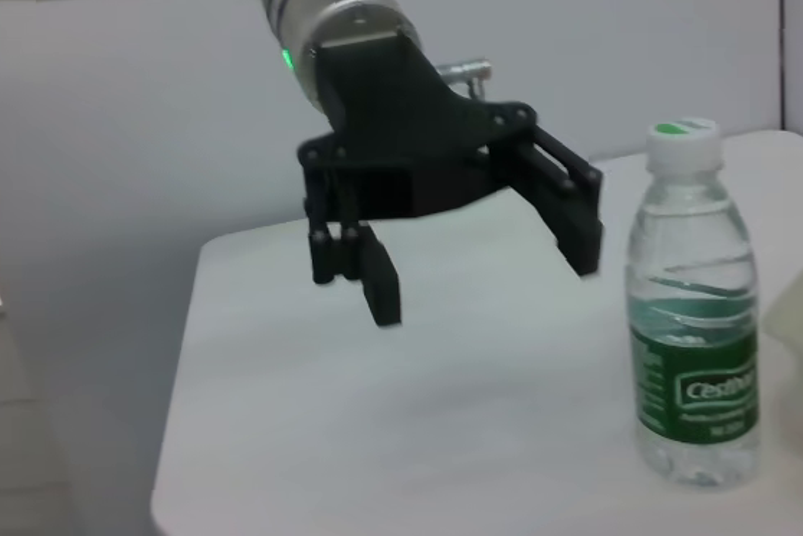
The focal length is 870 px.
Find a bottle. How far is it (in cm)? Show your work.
Location: (691, 306)
Endpoints: (685, 118), (698, 485)
Span in the image = √((698 - 685)² + (485 - 118)²) = 367 px
Physical span ≈ 17.9 cm
Depth = focal length × physical span / span in the image = 870 × 17.9 / 367 = 42.4 cm
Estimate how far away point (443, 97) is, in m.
0.37
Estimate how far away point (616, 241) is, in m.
0.70
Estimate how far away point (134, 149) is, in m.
0.81
